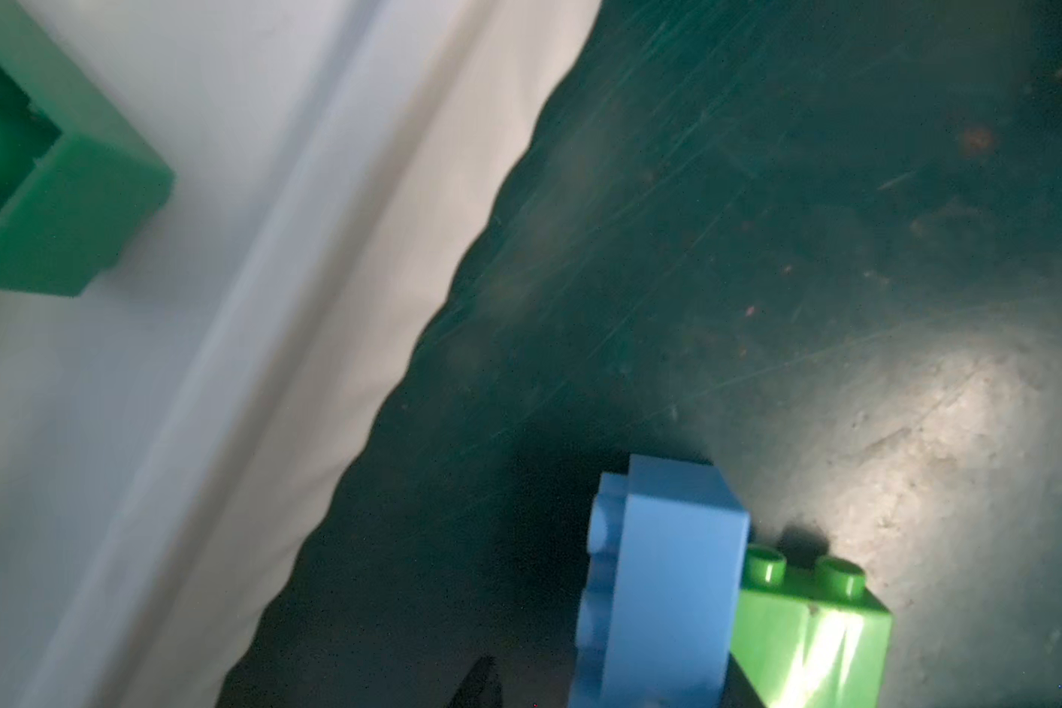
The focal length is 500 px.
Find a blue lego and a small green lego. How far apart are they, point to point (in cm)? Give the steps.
Blue lego: pixel (667, 521), depth ≈ 7.8 cm
Small green lego: pixel (812, 624), depth ≈ 9.3 cm
Offset in the image plane ≈ 3.6 cm
Depth offset = 9.3 - 7.8 = 1.5 cm
Distance = √(offset in the image plane² + depth offset²) = √(3.6² + 1.5²) = 3.9 cm
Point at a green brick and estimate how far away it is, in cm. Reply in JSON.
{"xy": [25, 180], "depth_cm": 7.6}
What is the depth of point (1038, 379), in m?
0.104
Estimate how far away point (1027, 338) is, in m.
0.104
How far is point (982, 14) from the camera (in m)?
0.098
